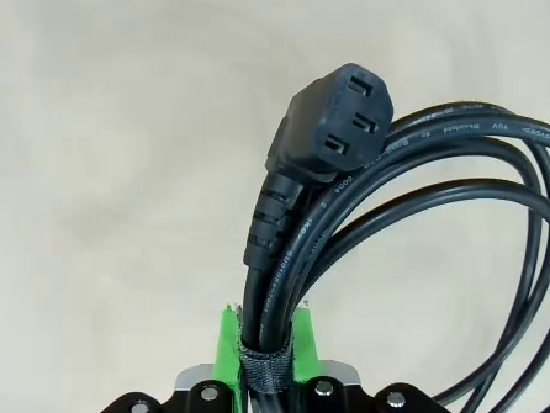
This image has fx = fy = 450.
Operator: What's the depth of the point at x=453, y=210 in this frame? Tell me briefly.
Robot: Looks like 27.4 centimetres.
Operator: Quick check: how far is the point at x=453, y=210 from the point at x=313, y=291? Tell me briefly.
Robot: About 10.5 centimetres, straight-line.
Operator: What's the depth to the point at x=175, y=117? Tell me briefly.
Robot: Roughly 23.9 centimetres.
Operator: Find the depth of the point at x=90, y=194. Tell me briefly.
Robot: 24.6 centimetres from the camera.
